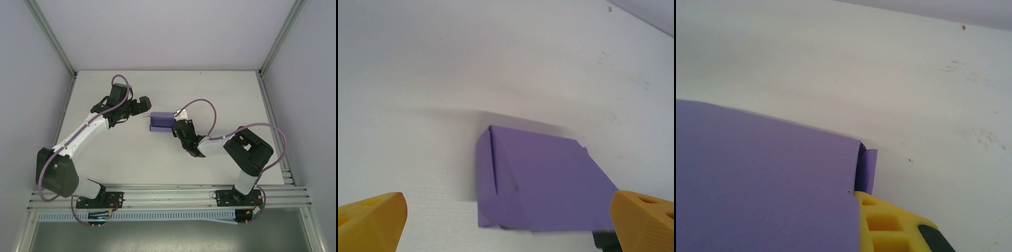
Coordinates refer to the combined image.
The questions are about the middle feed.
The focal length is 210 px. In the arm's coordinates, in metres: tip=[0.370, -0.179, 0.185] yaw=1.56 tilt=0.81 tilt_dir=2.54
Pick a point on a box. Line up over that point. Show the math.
Box: at (543, 183)
Going straight down, the gripper lands at: (434, 179)
Offset right in the picture ≈ 0.090 m
Offset up in the picture ≈ -0.001 m
Picture right, in the arm's axes = (cos(yaw), sin(yaw)) = (cos(1.56), sin(1.56)) = (0.011, 1.000)
Picture up, in the arm's axes = (-sin(yaw), cos(yaw)) = (-1.000, 0.011)
Move = offset right × picture right + offset up × picture up = 0.090 × (0.011, 1.000) + (-0.001) × (-1.000, 0.011) = (0.002, 0.090) m
Target = tip + move = (0.370, -0.179) + (0.002, 0.090) = (0.372, -0.089) m
Length of the move = √(0.002² + 0.090²) = 0.090 m
Lined up before the move (within 0.02 m)? 0.090 ≥ 0.02, so no
